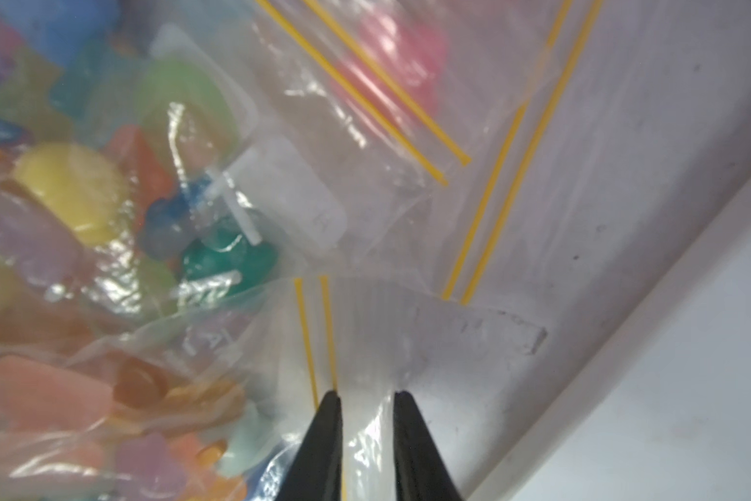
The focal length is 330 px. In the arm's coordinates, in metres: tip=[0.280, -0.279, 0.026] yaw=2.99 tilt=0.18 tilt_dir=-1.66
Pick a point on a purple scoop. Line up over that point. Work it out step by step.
Purple scoop: at (27, 236)
Where the gripper would land: (373, 398)
Gap right in the picture ≈ -0.071 m
Gap up in the picture ≈ 0.054 m
Picture right, in the arm's axes = (cos(yaw), sin(yaw)) = (cos(2.99), sin(2.99)) = (-0.989, 0.151)
Picture up, in the arm's axes = (-sin(yaw), cos(yaw)) = (-0.151, -0.989)
Move = gap right × picture right + gap up × picture up = -0.071 × (-0.989, 0.151) + 0.054 × (-0.151, -0.989) = (0.062, -0.064) m
New position = tip + move = (0.280, -0.279) + (0.062, -0.064) = (0.342, -0.343) m
Length of the move = √(0.062² + (-0.064)²) = 0.089 m
Already lined up (within 0.02 m)? 0.089 ≥ 0.02, so no
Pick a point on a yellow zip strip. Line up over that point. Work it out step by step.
Yellow zip strip: at (283, 23)
Where the gripper would land: (373, 398)
Gap right in the picture ≈ -0.016 m
Gap up in the picture ≈ 0.092 m
Picture right, in the arm's axes = (cos(yaw), sin(yaw)) = (cos(2.99), sin(2.99)) = (-0.989, 0.151)
Picture up, in the arm's axes = (-sin(yaw), cos(yaw)) = (-0.151, -0.989)
Move = gap right × picture right + gap up × picture up = -0.016 × (-0.989, 0.151) + 0.092 × (-0.151, -0.989) = (0.002, -0.093) m
New position = tip + move = (0.280, -0.279) + (0.002, -0.093) = (0.282, -0.372) m
Length of the move = √(0.002² + (-0.093)²) = 0.093 m
Already lined up (within 0.02 m)? 0.093 ≥ 0.02, so no
